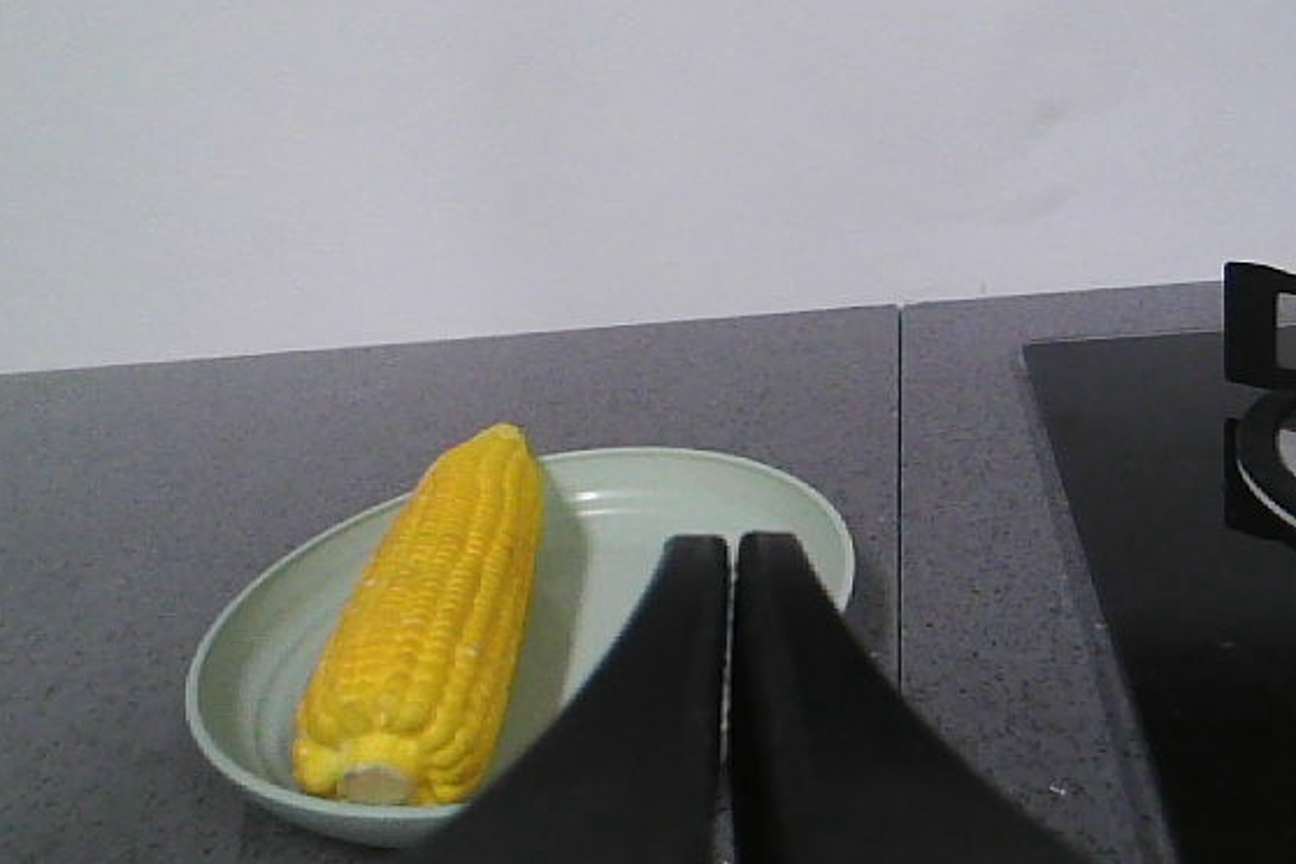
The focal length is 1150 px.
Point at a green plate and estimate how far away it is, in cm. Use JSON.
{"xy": [618, 500], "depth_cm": 43.1}
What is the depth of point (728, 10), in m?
0.629
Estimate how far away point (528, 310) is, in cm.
69.3
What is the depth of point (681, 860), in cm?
6.1
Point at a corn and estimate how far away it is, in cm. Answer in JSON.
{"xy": [400, 709], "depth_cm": 28.0}
